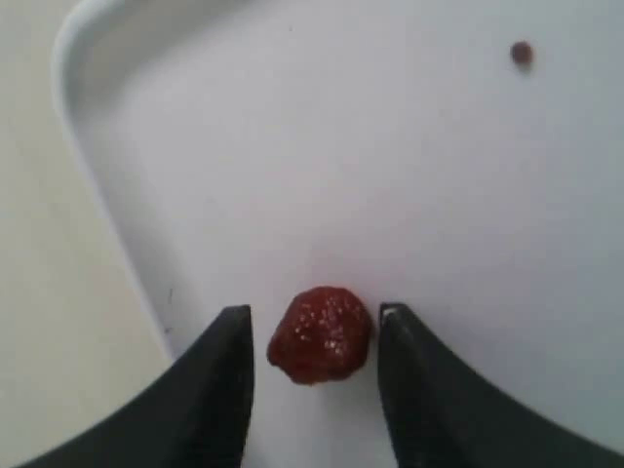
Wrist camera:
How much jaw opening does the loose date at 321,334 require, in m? 0.025m
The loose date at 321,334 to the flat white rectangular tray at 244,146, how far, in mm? 54mm
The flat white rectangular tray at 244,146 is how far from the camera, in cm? 13.0cm
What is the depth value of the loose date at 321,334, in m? 0.122m
